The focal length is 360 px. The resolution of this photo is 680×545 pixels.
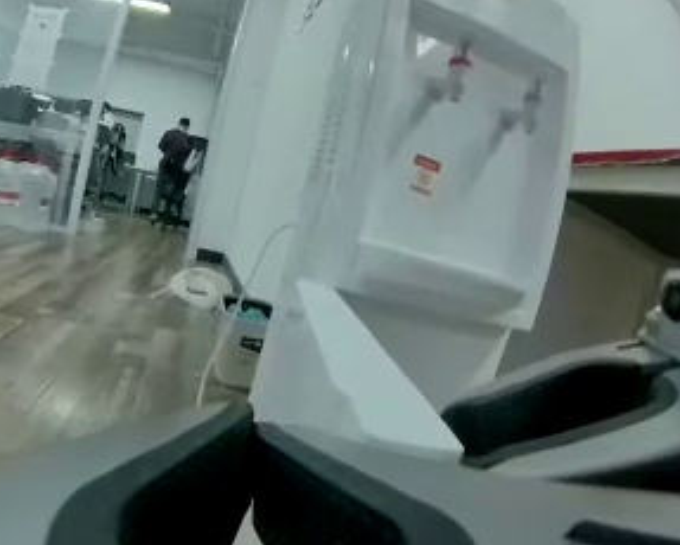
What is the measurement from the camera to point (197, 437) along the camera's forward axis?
0.266ft

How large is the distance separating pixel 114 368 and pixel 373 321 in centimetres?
70.8

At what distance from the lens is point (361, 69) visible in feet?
1.278

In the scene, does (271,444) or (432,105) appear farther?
(432,105)

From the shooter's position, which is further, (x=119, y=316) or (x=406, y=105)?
(x=119, y=316)

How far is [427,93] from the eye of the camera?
40.7 cm

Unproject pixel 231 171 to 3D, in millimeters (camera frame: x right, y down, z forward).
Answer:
(-777, -743, 2465)

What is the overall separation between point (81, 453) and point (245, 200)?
2.312m

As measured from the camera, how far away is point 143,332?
3.321 ft

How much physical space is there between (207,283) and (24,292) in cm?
81.1

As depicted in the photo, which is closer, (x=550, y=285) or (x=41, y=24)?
(x=550, y=285)

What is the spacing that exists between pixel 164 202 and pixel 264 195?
2.825 meters

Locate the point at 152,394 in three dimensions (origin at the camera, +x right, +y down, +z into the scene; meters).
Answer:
(-0.414, 0.289, 0.722)

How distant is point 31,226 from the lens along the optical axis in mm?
1789

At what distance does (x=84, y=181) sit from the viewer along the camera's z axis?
6.982ft

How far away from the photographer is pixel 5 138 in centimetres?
181.3

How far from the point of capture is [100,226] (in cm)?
250.1

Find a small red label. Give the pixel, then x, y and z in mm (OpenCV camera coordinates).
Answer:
(430, 167), at (110, -124, 425)
